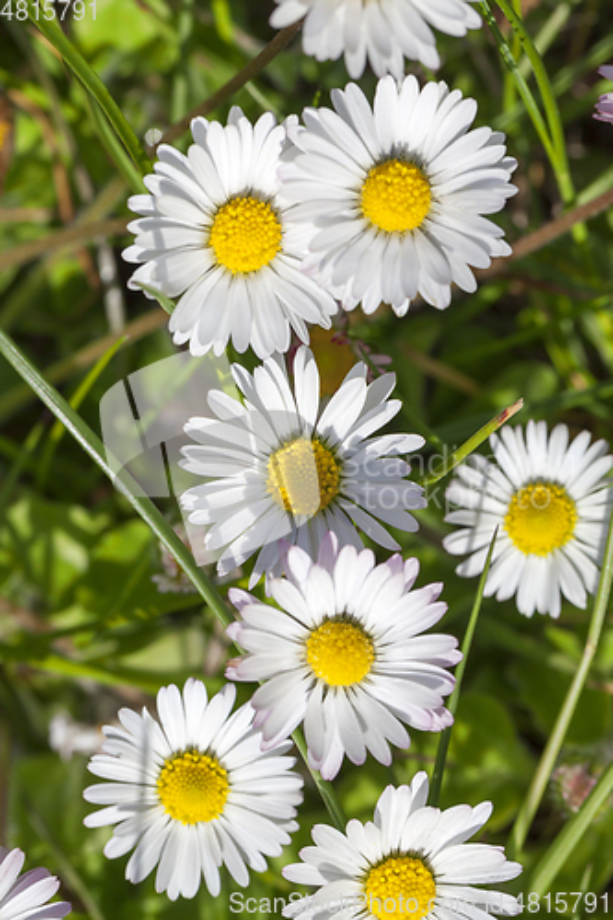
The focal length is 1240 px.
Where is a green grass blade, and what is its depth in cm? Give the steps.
Position in the image: (459, 683)
Edge pixels: (433, 805), (496, 529)
Apparent span = sqrt((496 - 433)**2 + (805 - 529)**2) = 283 px
True span ~ 2.7 cm
Depth = focal length * true span / apparent span = 1240 * 2.7 / 283 = 11.8 cm
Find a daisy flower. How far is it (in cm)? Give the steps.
Position in the image: (225, 241)
Edge pixels: (196, 118), (260, 356)
Apparent span = sqrt((260 - 196)**2 + (356 - 118)**2) = 246 px
True span ~ 2.4 cm
Depth = focal length * true span / apparent span = 1240 * 2.4 / 246 = 12.1 cm
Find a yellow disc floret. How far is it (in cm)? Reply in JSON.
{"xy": [194, 788], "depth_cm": 12.5}
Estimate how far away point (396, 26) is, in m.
0.112
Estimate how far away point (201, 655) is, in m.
0.161
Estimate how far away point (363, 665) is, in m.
0.118
